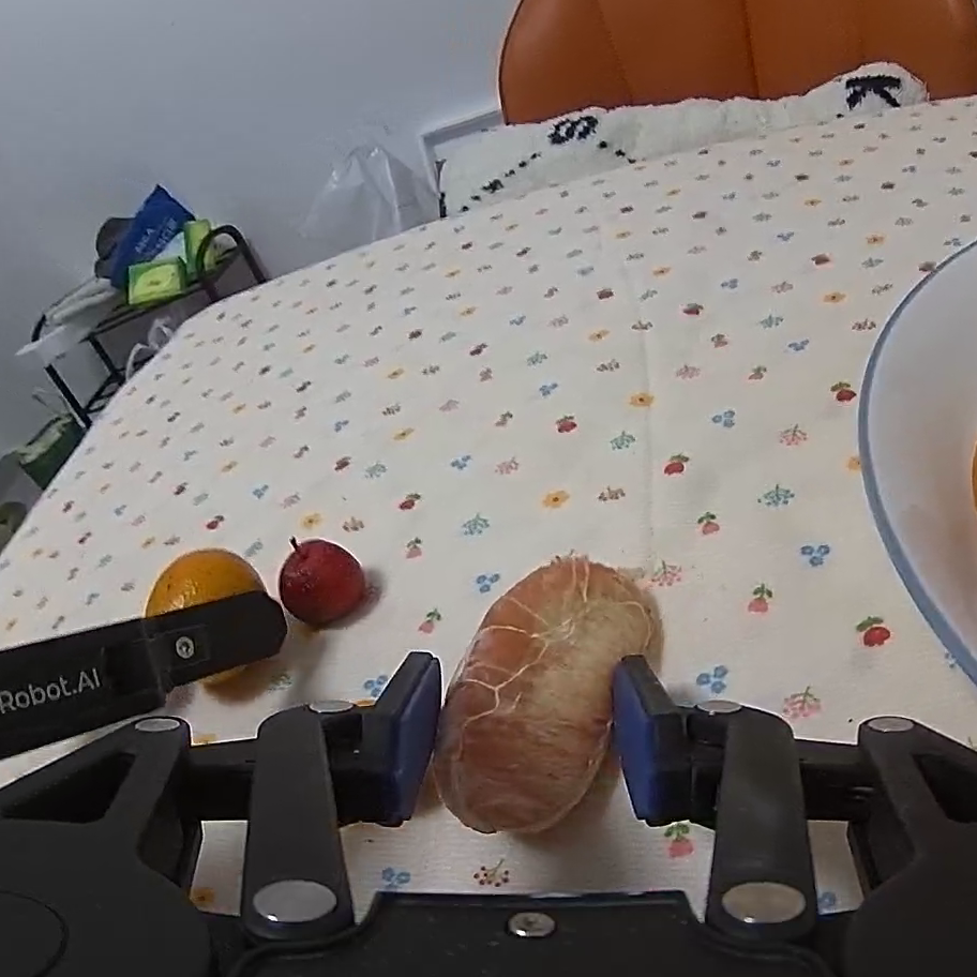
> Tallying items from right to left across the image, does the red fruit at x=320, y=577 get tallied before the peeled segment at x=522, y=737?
no
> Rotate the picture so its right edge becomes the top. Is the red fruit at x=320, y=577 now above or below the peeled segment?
below
